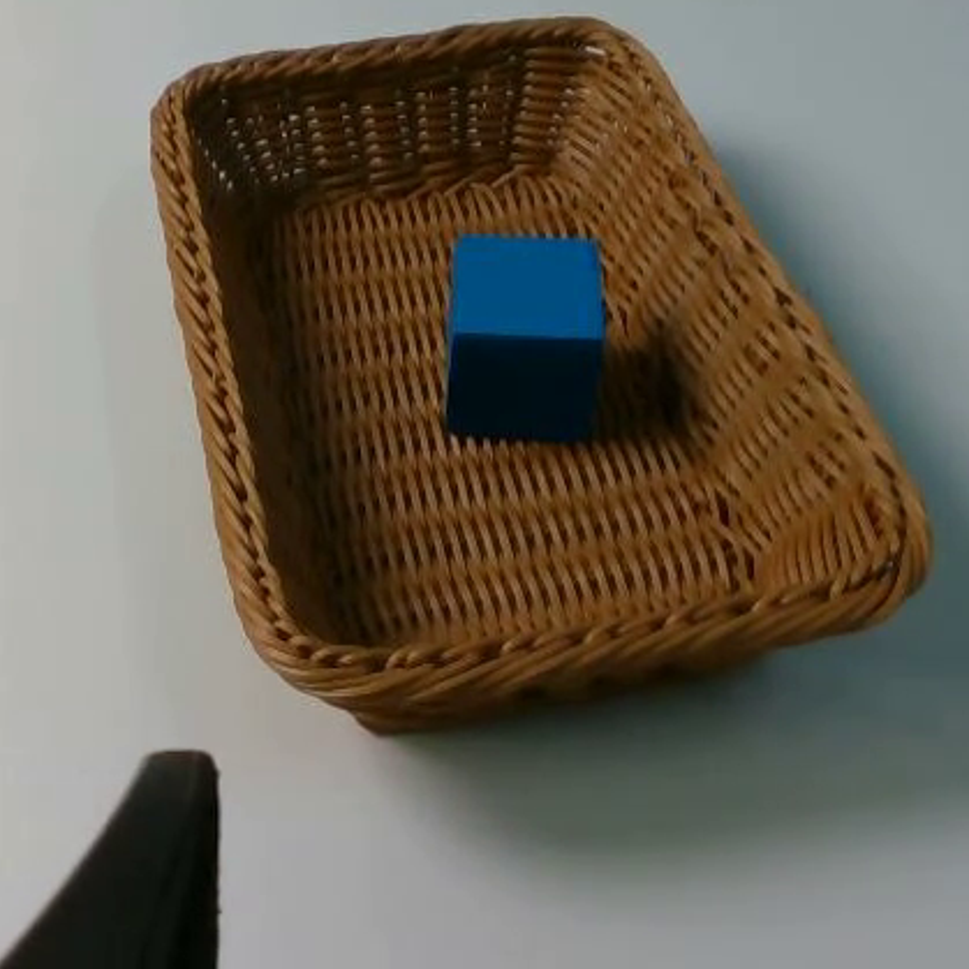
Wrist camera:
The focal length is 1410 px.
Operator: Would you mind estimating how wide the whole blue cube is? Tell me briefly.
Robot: That'd be about 0.050 metres.
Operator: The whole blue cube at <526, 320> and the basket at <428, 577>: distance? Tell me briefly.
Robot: Just about 0.091 metres.
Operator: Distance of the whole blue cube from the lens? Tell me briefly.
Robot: I'd estimate 0.468 metres.
